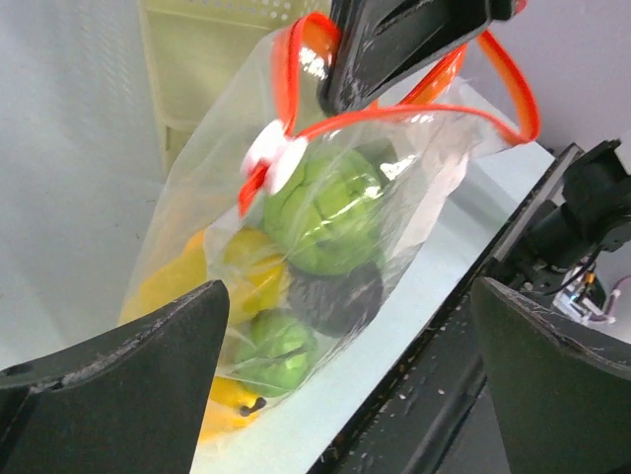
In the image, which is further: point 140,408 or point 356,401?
point 356,401

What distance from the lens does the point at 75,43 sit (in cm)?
45.2

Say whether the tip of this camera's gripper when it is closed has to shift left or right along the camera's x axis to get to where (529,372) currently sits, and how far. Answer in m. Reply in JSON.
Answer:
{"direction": "right", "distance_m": 0.039}

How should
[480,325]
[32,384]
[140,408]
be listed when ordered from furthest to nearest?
[480,325] > [140,408] > [32,384]

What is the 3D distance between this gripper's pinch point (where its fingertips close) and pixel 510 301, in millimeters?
55

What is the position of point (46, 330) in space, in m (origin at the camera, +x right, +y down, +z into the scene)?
(-0.176, 0.061, 0.294)

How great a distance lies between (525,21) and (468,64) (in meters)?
0.111

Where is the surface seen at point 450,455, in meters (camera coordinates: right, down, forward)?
(0.105, 0.171, 0.321)

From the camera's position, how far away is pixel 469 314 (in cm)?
40.7

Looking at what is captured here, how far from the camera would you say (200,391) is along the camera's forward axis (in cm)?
12.8

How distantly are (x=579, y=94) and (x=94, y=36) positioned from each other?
0.678 metres

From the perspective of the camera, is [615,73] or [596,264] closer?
[596,264]

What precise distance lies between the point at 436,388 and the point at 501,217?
0.260m

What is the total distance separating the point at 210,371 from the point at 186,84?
15.85 inches

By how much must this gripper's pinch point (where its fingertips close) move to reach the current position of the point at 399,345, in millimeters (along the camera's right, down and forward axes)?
(63, 76, 221)

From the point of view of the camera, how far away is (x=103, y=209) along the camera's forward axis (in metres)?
0.356

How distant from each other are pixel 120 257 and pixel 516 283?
38.2cm

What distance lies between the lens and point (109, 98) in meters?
0.425

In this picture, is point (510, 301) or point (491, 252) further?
point (491, 252)

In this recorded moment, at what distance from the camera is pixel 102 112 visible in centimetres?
41.3

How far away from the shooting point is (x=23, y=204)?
0.338 meters

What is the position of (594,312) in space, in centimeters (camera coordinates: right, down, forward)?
(32.3, 8.7, 46.1)

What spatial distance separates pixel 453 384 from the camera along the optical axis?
0.358 m

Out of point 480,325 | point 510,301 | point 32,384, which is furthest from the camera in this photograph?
point 480,325

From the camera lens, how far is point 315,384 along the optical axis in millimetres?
328

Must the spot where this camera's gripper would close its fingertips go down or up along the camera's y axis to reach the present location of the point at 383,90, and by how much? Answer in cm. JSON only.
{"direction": "up", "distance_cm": 8.0}

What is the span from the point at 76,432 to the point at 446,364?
1.125 ft
